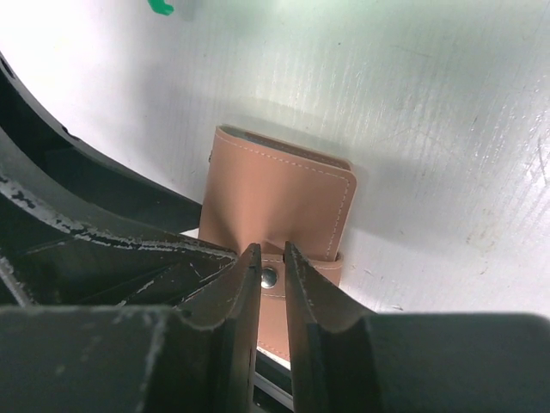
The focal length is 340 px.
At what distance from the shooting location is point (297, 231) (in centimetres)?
14.4

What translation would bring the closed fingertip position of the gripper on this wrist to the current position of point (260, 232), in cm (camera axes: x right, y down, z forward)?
(-0.5, -0.8, 0.3)

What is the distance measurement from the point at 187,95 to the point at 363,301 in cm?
14.0

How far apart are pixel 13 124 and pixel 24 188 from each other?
0.060 metres

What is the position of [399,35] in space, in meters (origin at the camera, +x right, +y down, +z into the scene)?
(0.046, -0.065, 0.123)

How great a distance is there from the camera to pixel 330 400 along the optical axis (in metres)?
0.052

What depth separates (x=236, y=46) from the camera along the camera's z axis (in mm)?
159

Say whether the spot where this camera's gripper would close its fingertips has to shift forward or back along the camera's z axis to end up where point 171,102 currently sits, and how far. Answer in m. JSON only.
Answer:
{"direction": "forward", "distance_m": 0.040}

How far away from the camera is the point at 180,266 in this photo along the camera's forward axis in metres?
0.139

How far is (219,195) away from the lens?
0.162 meters

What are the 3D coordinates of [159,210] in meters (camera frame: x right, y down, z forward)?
(-0.061, 0.000, 0.176)

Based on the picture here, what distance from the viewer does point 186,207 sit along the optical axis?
184mm

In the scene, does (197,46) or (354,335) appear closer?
(354,335)

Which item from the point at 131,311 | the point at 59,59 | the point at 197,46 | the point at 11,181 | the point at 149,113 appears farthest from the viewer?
the point at 59,59

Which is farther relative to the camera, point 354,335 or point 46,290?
point 46,290

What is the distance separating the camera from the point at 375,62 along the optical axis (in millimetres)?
130

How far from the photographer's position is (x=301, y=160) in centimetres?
13.5

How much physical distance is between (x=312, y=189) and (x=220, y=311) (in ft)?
0.240

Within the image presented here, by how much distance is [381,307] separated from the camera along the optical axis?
0.503 ft

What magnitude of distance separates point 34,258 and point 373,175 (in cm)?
12.2

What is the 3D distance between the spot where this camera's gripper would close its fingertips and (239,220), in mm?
22

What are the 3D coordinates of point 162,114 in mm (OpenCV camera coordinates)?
(-66, -56, 196)

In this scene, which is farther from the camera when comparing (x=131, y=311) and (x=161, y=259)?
(x=161, y=259)

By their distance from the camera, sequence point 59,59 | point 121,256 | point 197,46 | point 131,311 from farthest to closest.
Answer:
point 59,59 > point 197,46 > point 121,256 > point 131,311

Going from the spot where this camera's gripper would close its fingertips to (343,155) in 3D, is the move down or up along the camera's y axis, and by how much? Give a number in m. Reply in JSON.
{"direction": "up", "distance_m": 0.042}

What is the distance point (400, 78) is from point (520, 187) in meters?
0.058
